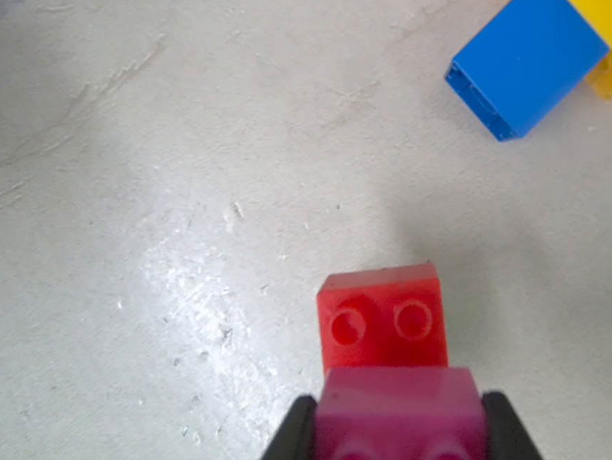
**Question:** How far back from the lens is the spot at 522,428?
**Answer:** 3.3 inches

**Question:** Ranking the spot at 500,408 and the spot at 406,220 by distance from the camera, which comes out farther?
**Answer:** the spot at 406,220

**Question:** Can you see whether the spot at 396,312 or the spot at 185,324 is farther from the camera?
**Answer:** the spot at 185,324

**Question:** Where along the depth axis is the spot at 218,278, counting from the camera?
**Answer:** 7.5 inches

**Question:** Taking 4 inches as the threshold, is the spot at 78,355 beyond it from the camera? True or false?
**Answer:** true

**Question:** I'm wondering how far the spot at 396,312 is from the spot at 218,278.
**Answer:** 3.7 inches

